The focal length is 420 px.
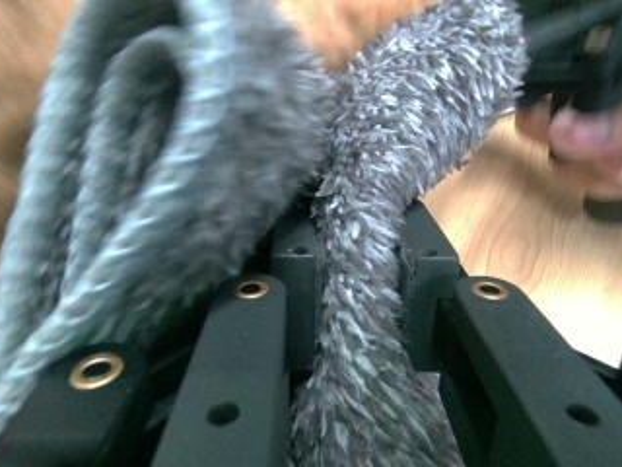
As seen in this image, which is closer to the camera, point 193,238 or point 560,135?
point 193,238

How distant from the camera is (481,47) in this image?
10.2 centimetres

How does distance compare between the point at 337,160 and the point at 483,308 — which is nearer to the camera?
the point at 483,308

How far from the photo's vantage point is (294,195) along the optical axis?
0.323ft

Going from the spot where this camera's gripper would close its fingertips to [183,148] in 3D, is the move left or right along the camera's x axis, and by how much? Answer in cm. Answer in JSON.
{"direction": "left", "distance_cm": 2.8}

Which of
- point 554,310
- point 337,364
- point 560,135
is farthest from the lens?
point 554,310

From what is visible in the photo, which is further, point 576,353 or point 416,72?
point 416,72

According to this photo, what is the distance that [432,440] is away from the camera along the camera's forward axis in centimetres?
8.1

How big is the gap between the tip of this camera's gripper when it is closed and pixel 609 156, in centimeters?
10.8

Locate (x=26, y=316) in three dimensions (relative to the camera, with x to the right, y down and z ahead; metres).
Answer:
(-0.049, 0.014, 0.073)

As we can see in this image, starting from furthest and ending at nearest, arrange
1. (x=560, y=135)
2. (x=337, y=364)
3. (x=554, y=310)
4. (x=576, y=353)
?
(x=554, y=310) > (x=560, y=135) > (x=337, y=364) > (x=576, y=353)

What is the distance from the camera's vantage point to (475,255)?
195 mm

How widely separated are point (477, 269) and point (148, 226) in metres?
0.161

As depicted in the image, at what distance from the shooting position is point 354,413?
0.081 metres

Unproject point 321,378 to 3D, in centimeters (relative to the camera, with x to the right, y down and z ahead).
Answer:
(0.2, 2.9, 8.4)

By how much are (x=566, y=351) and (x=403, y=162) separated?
0.053 metres

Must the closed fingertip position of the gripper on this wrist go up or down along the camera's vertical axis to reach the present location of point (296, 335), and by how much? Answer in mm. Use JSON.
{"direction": "down", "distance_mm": 25}

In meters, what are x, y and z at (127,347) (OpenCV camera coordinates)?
(-0.029, 0.018, 0.066)

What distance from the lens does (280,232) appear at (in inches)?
3.63

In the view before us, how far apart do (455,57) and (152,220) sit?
80 mm

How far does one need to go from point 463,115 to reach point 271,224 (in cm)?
5.4

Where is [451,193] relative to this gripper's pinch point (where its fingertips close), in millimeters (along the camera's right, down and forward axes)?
(65, -16, 105)

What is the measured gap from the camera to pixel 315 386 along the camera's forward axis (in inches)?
3.29

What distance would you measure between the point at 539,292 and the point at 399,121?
0.443 ft

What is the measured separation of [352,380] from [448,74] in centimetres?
7.4

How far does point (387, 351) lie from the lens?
8.5 centimetres

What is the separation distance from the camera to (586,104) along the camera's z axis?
13.1cm
